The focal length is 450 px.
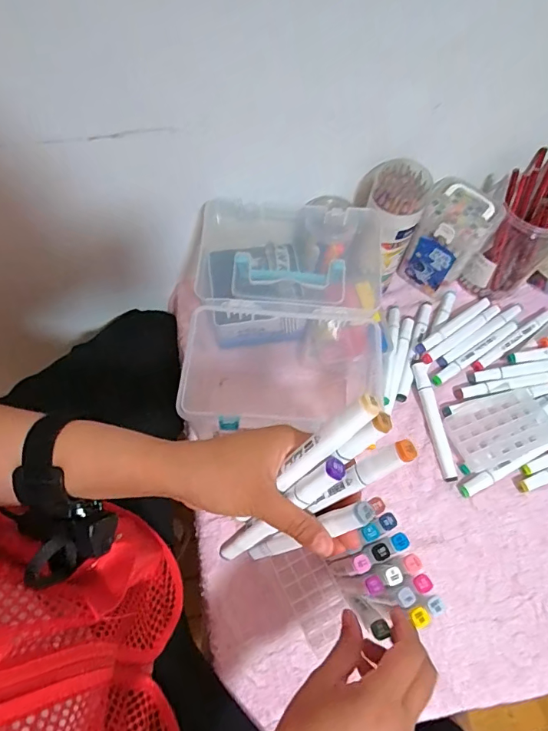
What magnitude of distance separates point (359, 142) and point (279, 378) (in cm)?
29.2

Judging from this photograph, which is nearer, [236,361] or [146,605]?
[146,605]

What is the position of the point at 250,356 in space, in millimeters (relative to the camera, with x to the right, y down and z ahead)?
(-31, -11, 601)

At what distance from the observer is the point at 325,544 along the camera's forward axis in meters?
0.299

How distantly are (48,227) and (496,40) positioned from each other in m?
0.517

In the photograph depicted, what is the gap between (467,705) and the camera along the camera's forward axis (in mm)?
442

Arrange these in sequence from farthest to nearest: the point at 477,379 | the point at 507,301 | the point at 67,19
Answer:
the point at 507,301 > the point at 477,379 > the point at 67,19

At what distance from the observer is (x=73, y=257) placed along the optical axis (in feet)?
1.950

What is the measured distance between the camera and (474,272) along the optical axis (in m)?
0.634

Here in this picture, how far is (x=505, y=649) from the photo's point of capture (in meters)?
0.465

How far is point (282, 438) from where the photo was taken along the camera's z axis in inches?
12.49

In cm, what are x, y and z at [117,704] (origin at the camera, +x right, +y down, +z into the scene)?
(-13.1, 28.4, 37.0)

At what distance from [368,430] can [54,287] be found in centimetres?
52.5

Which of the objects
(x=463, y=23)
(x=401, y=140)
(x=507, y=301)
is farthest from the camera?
(x=507, y=301)

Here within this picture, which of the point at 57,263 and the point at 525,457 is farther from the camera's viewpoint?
the point at 57,263

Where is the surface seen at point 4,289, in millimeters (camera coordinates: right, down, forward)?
(-364, -101, 611)

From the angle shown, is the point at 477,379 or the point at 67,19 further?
the point at 477,379

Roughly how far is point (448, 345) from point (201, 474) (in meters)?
0.422

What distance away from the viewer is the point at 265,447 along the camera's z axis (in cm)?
31.2

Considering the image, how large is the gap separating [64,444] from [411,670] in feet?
0.922

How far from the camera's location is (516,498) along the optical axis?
0.531m

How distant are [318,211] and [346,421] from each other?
319 mm

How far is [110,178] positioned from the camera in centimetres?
49.5
